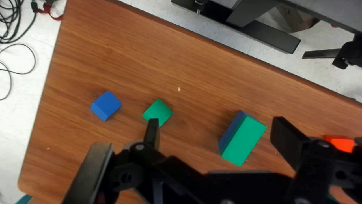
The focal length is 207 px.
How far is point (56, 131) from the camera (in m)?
0.34
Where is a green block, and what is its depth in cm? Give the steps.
Pixel: (243, 141)
Endpoints: (225, 159), (254, 118)
Apparent size = √((254 - 225)² + (159 - 118)²) = 50 px
True size ≈ 6.6 cm
Depth = focal length · true size / apparent size = 207 · 6.6 / 50 = 27.3 cm
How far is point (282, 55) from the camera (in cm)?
105.6
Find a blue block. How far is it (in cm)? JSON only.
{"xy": [229, 130], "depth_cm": 29.5}
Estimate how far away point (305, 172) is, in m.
0.09
